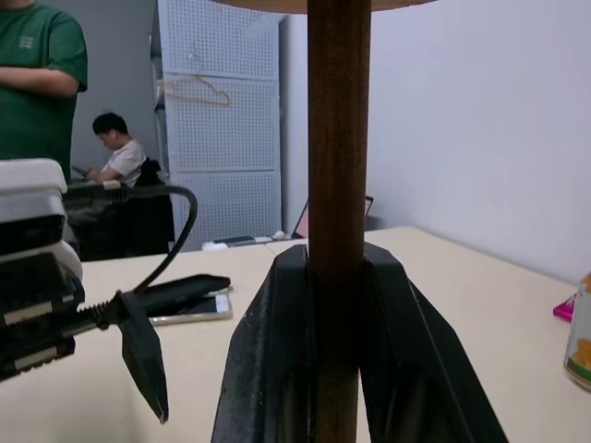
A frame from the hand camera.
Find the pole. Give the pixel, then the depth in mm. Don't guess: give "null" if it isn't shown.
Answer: x=339, y=138, 72mm
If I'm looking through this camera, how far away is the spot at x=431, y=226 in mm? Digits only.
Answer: 828
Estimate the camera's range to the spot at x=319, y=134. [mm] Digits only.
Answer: 73
